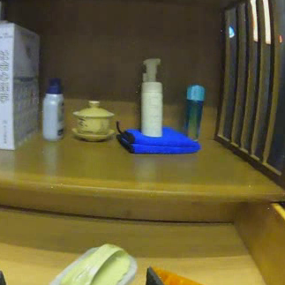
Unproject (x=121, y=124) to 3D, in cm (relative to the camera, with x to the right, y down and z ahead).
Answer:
(-4.9, -4.8, 68.8)

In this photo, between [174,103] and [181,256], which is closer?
[181,256]

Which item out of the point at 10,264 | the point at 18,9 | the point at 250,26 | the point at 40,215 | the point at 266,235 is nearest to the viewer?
the point at 10,264

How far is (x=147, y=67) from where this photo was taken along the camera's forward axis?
59.7 cm

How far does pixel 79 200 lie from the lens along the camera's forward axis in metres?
0.470

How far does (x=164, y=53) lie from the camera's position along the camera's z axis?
658 millimetres

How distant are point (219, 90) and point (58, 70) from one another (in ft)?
1.290

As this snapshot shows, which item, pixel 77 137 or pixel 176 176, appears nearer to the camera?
pixel 176 176

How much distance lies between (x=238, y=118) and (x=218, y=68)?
0.171 meters

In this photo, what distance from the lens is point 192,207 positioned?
0.488m

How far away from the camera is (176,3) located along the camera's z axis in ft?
2.044

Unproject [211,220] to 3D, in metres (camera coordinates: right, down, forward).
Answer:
(0.131, 0.158, 0.502)

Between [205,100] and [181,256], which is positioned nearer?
[181,256]

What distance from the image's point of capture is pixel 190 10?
0.637 m

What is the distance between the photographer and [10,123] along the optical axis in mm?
457

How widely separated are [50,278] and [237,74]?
55.2cm

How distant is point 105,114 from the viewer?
567 millimetres

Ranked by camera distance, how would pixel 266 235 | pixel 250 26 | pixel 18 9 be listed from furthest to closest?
pixel 18 9 > pixel 250 26 > pixel 266 235

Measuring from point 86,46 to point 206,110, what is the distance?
339 millimetres

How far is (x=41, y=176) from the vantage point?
1.208 feet

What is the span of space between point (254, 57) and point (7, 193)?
550mm

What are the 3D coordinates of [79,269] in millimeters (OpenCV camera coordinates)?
(-64, 166, 293)

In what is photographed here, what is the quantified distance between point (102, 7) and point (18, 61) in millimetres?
286
